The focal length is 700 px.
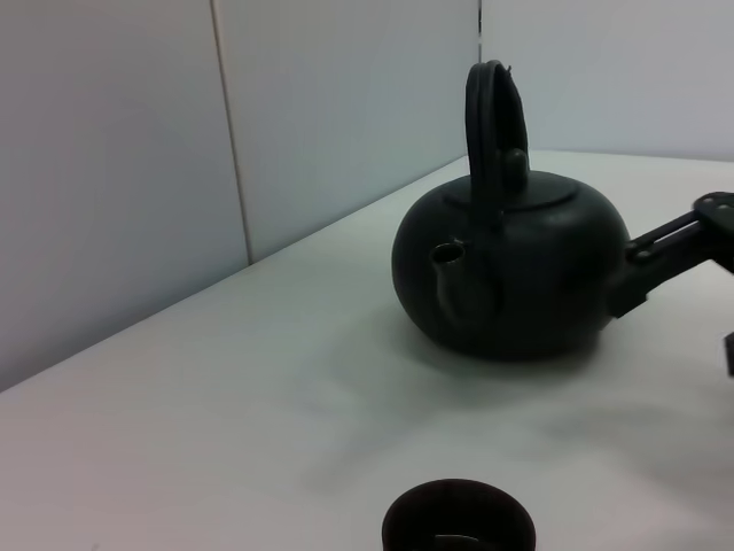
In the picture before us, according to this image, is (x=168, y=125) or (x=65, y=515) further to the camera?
(x=168, y=125)

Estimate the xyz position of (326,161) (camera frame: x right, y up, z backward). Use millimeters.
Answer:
(-29, 103, -614)

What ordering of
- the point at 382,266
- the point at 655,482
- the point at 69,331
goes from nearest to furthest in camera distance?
the point at 655,482 → the point at 69,331 → the point at 382,266

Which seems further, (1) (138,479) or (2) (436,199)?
(2) (436,199)

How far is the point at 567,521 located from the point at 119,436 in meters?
0.22

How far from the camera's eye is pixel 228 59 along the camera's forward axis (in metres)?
0.50

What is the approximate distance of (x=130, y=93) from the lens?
44.6 centimetres

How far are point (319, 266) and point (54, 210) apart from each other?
195 millimetres

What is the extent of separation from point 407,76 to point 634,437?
465 millimetres

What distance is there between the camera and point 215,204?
0.52 meters

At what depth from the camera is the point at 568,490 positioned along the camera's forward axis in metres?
0.29

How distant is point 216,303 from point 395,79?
0.31m

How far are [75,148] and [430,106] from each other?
407 mm

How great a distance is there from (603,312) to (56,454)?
0.28 metres

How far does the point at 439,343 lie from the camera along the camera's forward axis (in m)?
0.40

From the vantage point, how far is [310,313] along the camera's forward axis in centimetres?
46.7

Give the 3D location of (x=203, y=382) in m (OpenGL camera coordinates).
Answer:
(-0.088, -0.059, -0.396)

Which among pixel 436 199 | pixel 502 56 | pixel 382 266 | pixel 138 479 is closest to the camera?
pixel 138 479

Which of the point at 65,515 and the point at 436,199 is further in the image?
the point at 436,199

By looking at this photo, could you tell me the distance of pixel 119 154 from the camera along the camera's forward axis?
449mm

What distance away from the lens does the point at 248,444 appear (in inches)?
13.33

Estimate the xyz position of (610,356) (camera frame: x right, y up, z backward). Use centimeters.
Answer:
(13.7, -4.3, -38.4)

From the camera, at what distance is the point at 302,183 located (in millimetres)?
592
